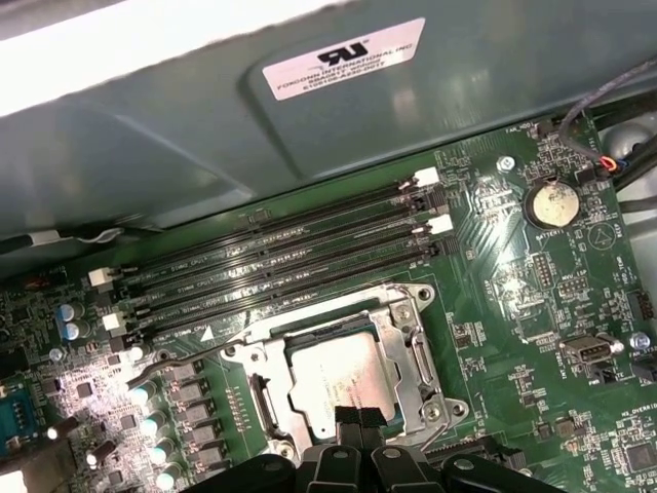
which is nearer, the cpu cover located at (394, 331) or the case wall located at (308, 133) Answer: The case wall is closer.
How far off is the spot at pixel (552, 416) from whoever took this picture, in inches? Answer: 7.3 in.
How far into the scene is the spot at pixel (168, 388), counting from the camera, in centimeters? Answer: 19.2 cm.
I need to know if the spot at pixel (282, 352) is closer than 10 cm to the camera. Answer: No
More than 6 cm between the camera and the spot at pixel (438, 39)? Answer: Yes
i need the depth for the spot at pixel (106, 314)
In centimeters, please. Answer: Estimated at 19.0 cm.
